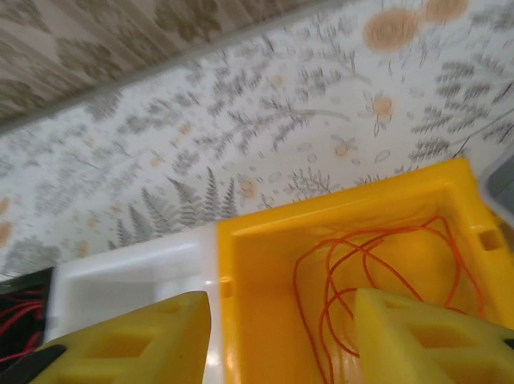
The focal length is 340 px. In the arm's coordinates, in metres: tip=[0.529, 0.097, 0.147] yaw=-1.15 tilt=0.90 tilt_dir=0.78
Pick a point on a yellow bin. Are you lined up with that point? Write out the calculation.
Yellow bin: pixel (344, 197)
Going straight down, the gripper lands at: (368, 307)
Error right in the picture ≈ 0.009 m, ignoring height (the point only appears left of the landing spot because of the viewpoint)
Error up in the picture ≈ 0.046 m
Picture right, in the arm's axes = (cos(yaw), sin(yaw)) = (cos(-1.15), sin(-1.15)) = (0.408, -0.913)
Picture up, in the arm's axes = (-sin(yaw), cos(yaw)) = (0.913, 0.408)
Move = error right × picture right + error up × picture up = 0.009 × (0.408, -0.913) + 0.046 × (0.913, 0.408) = (0.046, 0.011) m
Target = tip + move = (0.529, 0.097) + (0.046, 0.011) = (0.575, 0.108) m
Distance to move = √(0.046² + 0.011²) = 0.047 m
Lined up (within 0.02 m)? 0.047 ≥ 0.02, so no
